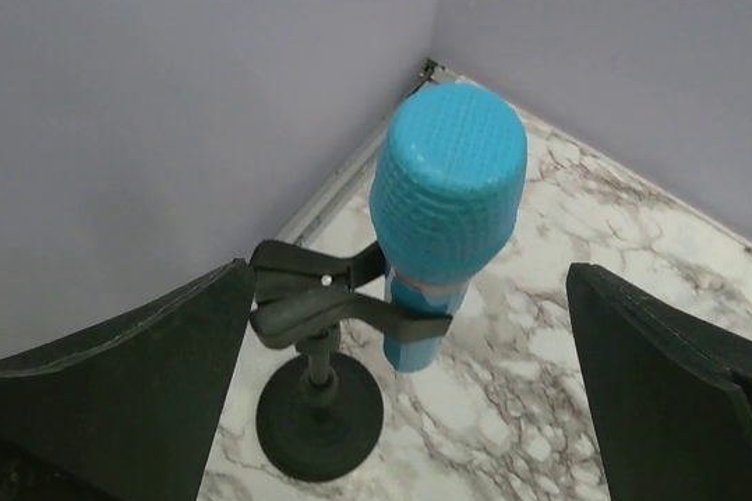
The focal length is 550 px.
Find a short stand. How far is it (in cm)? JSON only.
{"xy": [313, 384], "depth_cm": 35.2}
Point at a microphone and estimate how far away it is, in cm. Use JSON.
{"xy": [449, 179], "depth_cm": 13.3}
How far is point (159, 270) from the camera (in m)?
0.425
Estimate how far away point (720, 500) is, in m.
0.072
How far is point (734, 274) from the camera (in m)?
0.630
